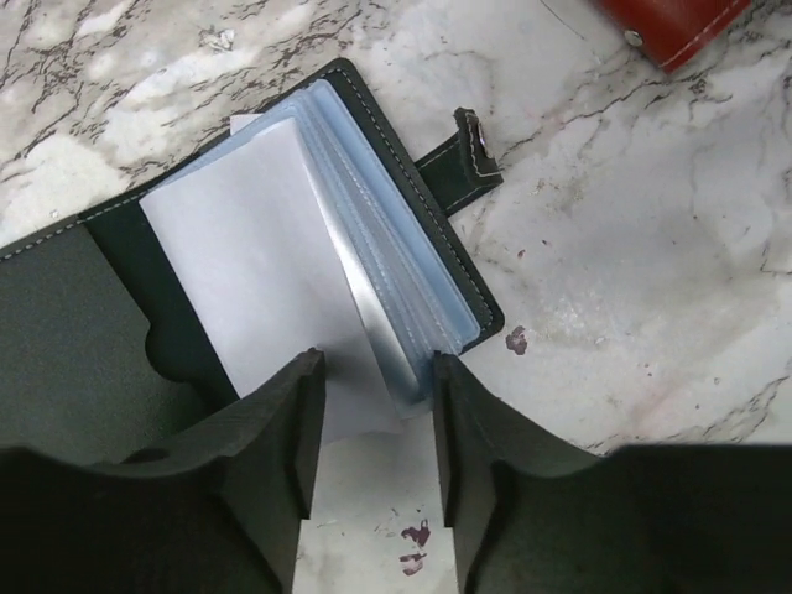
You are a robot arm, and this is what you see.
TCP lateral offset to the red wallet at pixel <670, 30> ... 86 mm right
the red wallet at pixel <670, 30> approach depth from the fingertips ... 71 mm
end effector approach distance the card holder at pixel <460, 172> ... 56 mm
sideways alignment to the card holder at pixel <460, 172> ... 27 mm right
